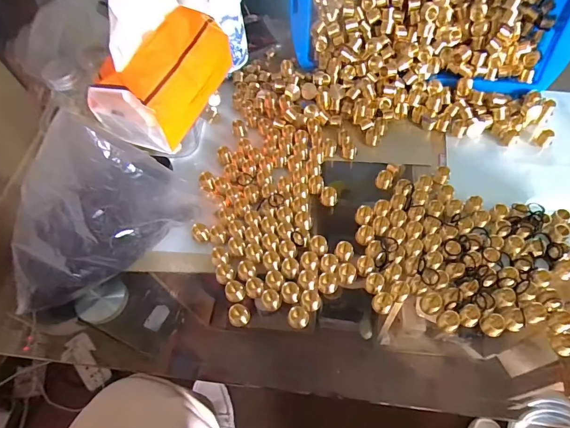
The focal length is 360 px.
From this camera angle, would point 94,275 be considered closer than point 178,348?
Yes

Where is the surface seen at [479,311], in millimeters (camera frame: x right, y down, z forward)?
(191, 95, 341)

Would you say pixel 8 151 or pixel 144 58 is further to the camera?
pixel 8 151

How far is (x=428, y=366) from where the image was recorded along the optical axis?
76.6cm

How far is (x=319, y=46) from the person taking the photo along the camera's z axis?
0.521 m

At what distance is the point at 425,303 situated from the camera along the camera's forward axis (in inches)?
14.37

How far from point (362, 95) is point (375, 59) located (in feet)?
0.193

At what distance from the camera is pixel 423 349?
77.1 centimetres

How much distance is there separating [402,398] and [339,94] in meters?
0.642

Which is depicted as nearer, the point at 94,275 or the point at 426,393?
the point at 94,275

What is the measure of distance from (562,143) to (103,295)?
0.602 metres

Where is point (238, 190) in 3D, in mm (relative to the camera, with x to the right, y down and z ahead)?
(-56, -27, 451)

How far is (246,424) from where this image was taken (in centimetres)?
75.9

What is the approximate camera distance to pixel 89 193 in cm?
30.7

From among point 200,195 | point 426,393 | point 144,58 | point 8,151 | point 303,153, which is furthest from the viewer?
point 8,151

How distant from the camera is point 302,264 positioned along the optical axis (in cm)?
39.7

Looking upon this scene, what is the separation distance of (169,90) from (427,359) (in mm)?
729

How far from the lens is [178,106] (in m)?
0.400

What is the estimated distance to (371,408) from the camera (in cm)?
77.7

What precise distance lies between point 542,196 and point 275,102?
0.359 meters

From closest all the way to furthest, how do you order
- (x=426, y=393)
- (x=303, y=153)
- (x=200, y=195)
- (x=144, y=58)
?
(x=144, y=58)
(x=200, y=195)
(x=303, y=153)
(x=426, y=393)

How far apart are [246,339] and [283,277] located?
54.8 centimetres

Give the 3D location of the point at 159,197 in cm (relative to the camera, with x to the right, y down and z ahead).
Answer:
(-11.2, -1.4, 33.6)
